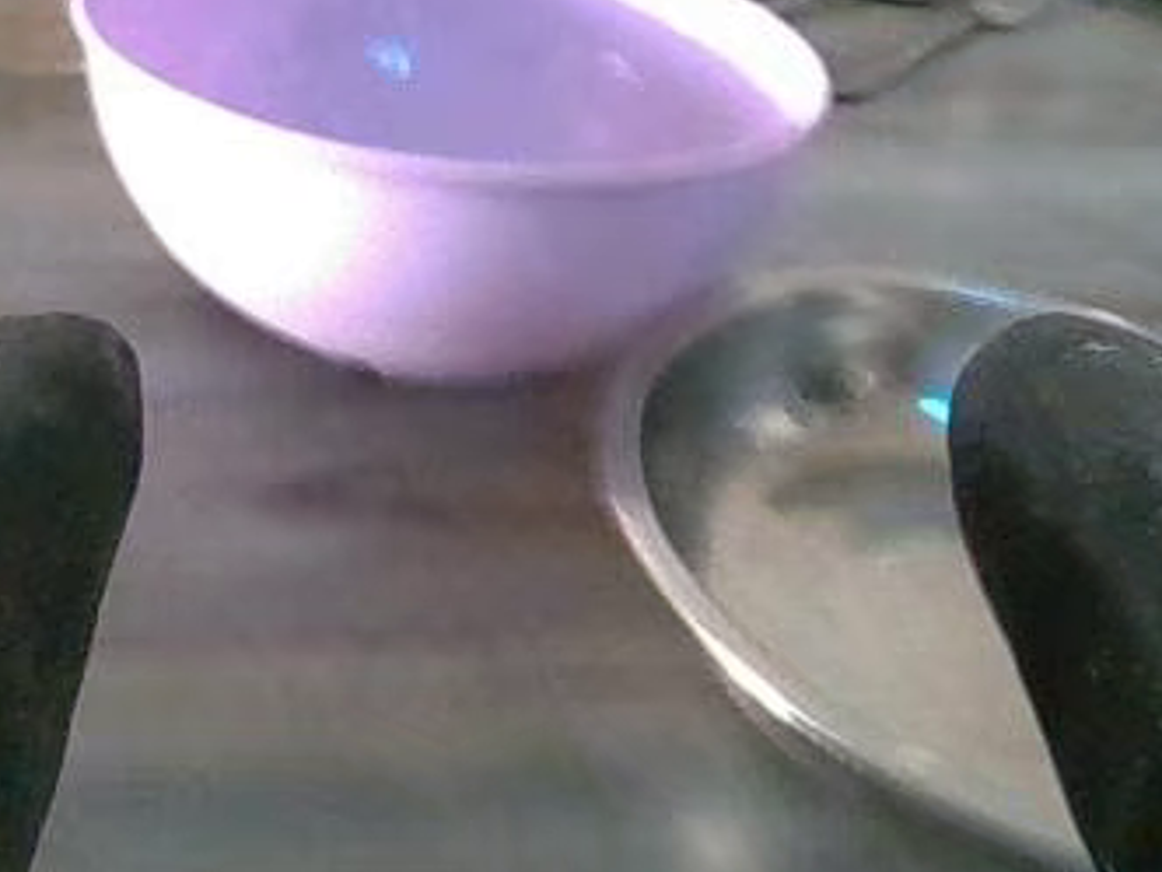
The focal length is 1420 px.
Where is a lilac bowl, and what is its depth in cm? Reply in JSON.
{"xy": [439, 127], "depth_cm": 31.0}
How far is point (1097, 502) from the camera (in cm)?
8.0
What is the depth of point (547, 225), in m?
0.21
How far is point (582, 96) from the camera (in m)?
0.31
